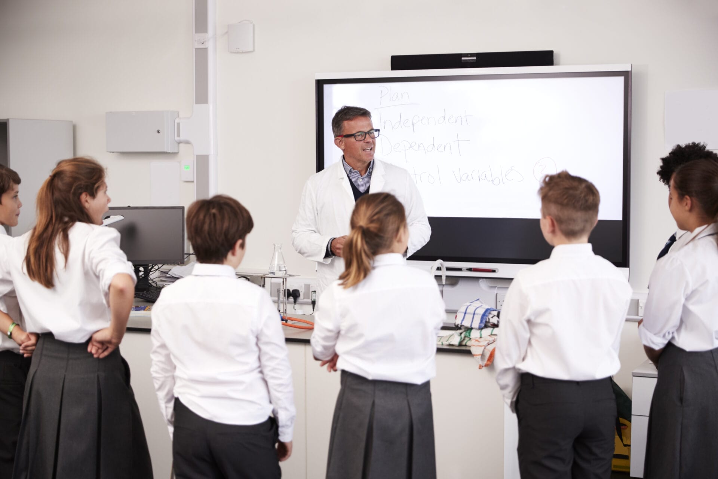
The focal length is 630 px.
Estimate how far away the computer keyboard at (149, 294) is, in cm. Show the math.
Edge pixels: (134, 294), (159, 294)
Actual span ≈ 13.5 cm
Span in pixels = 159 - 134 = 25 px
Distance = focal length × actual span / span in pixels = 630 × 13.5 / 25 = 340.2 cm
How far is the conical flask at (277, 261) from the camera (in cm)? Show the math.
Edge pixels: (278, 243), (278, 276)
Actual span ≈ 16.1 cm
Span in pixels = 276 - 243 = 33 px
Distance = focal length × actual span / span in pixels = 630 × 16.1 / 33 = 307.4 cm
